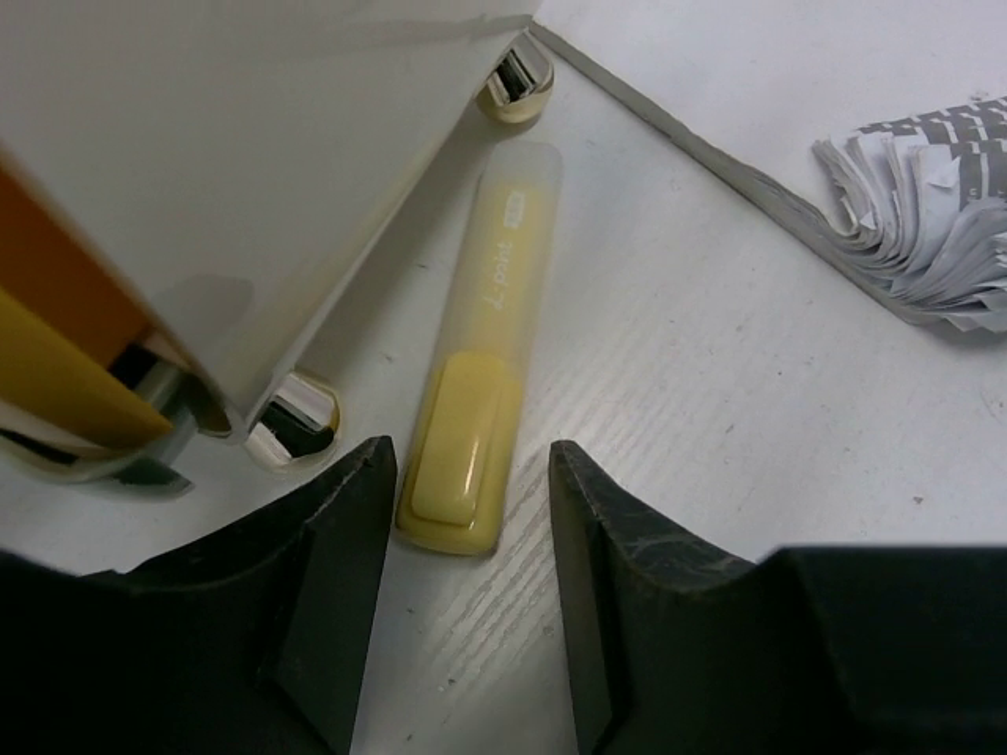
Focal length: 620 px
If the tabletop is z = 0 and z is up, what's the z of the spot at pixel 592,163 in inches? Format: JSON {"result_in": 0.0}
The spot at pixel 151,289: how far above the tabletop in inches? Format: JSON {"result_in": 4.4}
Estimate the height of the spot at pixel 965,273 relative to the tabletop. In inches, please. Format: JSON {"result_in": 0.7}
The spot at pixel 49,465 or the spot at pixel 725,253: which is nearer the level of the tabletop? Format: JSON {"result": "spot at pixel 725,253"}
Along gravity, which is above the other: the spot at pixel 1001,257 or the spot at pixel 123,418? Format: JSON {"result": "spot at pixel 123,418"}
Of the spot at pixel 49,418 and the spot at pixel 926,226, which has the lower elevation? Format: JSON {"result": "spot at pixel 926,226"}
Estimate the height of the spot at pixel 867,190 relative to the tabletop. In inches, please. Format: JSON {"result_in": 0.7}
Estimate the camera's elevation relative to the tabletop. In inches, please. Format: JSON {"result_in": 5.9}
